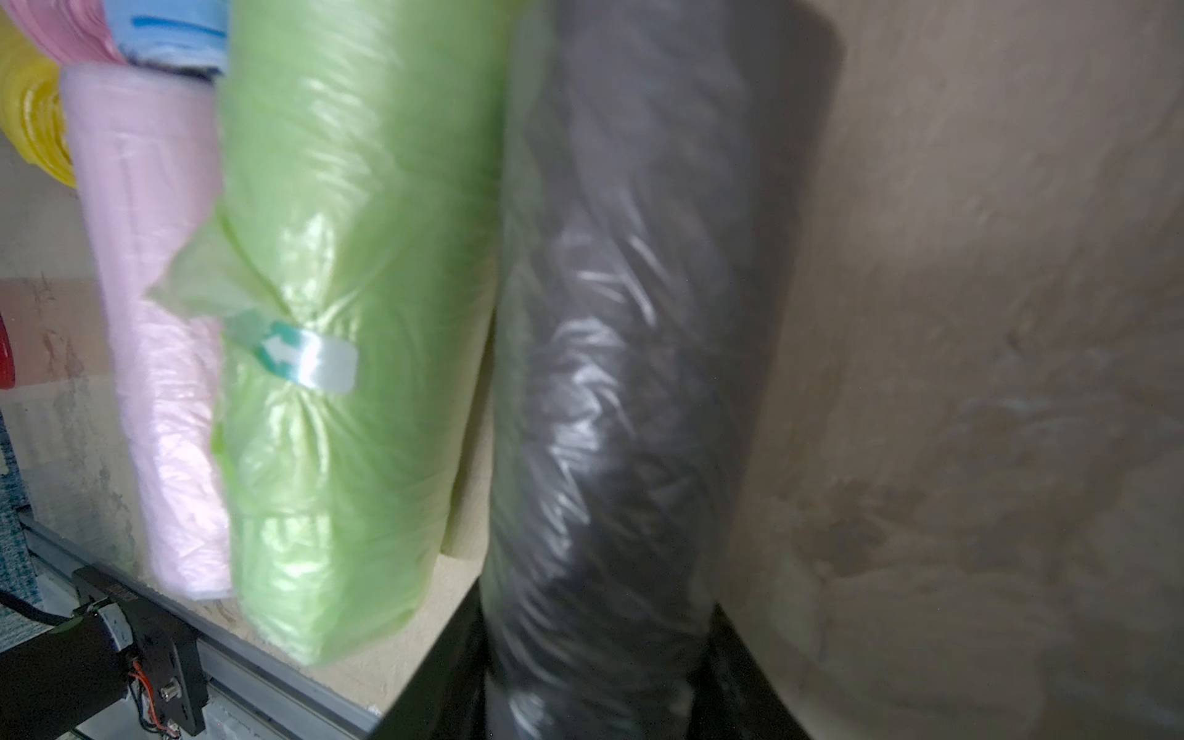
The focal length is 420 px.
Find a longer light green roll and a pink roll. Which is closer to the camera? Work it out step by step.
Longer light green roll: at (339, 260), depth ≈ 6.6 cm
Pink roll: at (142, 127), depth ≈ 10.0 cm
Comparison: 6.6 < 10.0
Answer: longer light green roll
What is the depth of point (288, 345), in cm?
7.2
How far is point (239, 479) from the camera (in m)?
0.087
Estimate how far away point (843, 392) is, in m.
0.077
